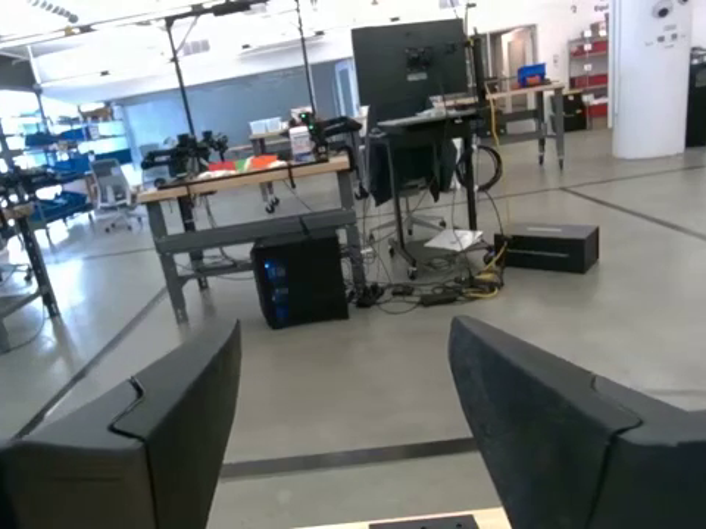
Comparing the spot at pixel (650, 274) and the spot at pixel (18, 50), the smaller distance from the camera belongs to the spot at pixel (650, 274).
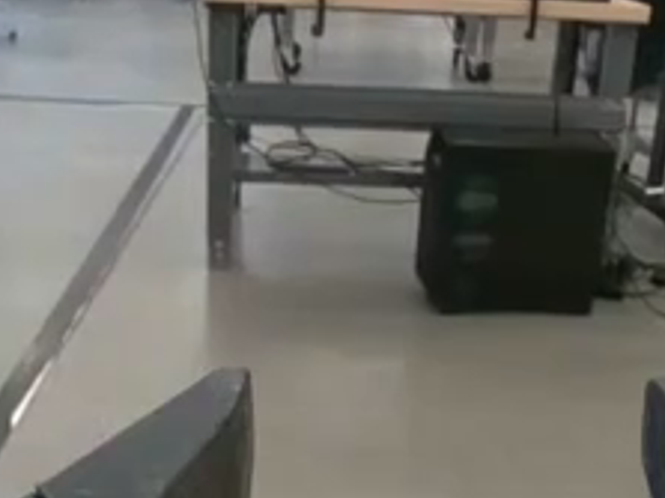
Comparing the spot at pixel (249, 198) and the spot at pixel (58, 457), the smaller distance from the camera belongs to the spot at pixel (58, 457).
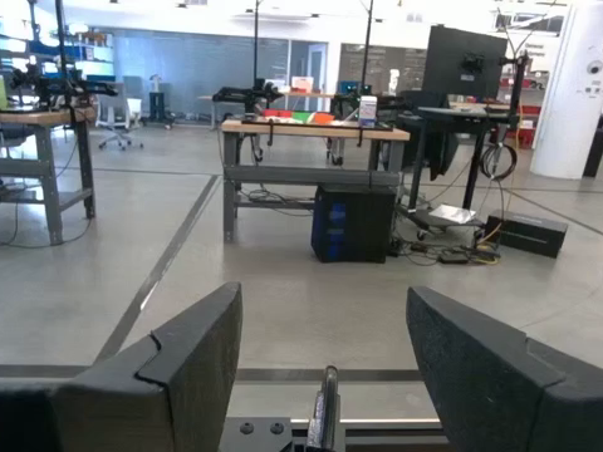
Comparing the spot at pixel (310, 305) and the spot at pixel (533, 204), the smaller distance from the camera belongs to the spot at pixel (310, 305).
